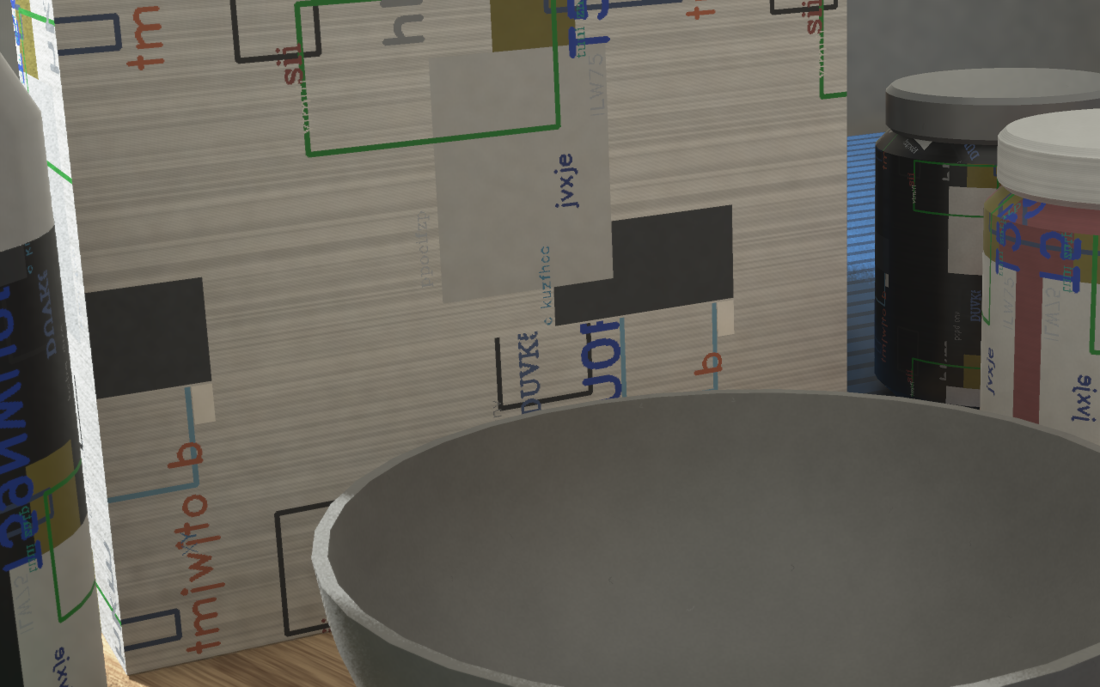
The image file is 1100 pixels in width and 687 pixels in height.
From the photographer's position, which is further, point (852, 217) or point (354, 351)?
point (852, 217)

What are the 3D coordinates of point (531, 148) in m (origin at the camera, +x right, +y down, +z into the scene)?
(-0.005, -0.048, 0.462)

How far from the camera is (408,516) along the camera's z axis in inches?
15.78

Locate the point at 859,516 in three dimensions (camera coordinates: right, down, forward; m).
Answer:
(0.071, 0.040, 0.430)

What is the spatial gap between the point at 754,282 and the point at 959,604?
0.12m

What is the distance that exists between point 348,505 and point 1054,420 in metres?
0.19

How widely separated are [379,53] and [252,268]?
0.192 feet

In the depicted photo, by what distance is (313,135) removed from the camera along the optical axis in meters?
0.44

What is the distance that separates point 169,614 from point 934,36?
34.22 inches

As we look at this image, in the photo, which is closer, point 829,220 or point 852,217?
point 829,220

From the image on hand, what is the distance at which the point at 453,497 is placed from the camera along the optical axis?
41.4cm

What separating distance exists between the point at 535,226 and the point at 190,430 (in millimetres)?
99

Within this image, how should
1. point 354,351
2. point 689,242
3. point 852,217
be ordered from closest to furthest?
point 354,351
point 689,242
point 852,217

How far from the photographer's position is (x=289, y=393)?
0.45 metres

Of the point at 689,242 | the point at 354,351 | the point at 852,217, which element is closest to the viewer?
the point at 354,351

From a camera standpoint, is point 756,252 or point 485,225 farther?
point 756,252

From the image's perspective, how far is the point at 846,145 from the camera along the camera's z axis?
501 mm

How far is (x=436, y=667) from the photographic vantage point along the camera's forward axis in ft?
0.99

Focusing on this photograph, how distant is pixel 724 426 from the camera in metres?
0.44

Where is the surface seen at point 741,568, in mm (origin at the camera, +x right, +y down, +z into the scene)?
(44, 52, 434)

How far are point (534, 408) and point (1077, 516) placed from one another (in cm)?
14.5

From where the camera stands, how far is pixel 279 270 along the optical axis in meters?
0.44

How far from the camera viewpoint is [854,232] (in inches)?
35.35
